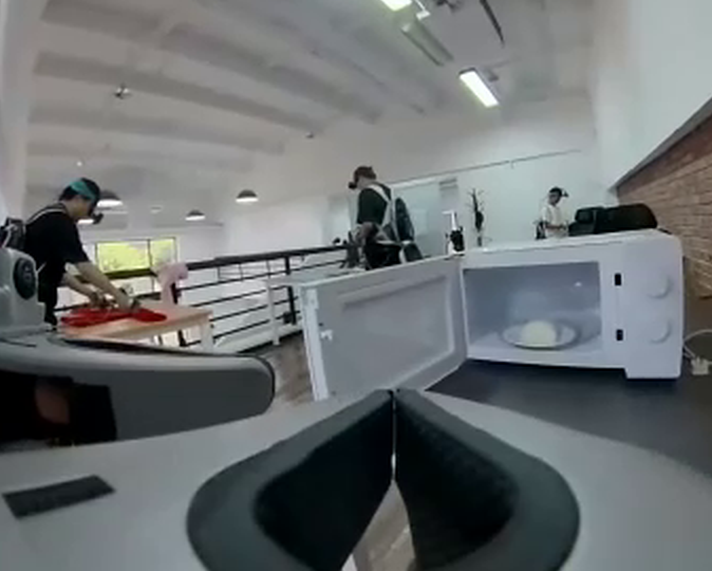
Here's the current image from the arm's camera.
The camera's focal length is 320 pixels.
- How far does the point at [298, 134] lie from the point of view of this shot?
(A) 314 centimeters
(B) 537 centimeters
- B
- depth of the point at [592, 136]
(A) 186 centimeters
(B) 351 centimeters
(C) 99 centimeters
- B
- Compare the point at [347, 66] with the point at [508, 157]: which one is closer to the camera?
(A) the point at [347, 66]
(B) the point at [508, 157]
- A
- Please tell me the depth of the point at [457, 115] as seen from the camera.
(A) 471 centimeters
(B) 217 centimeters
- A
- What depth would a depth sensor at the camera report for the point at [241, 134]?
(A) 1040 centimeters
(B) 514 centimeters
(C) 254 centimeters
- B
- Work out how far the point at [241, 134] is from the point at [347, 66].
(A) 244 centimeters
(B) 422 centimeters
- A
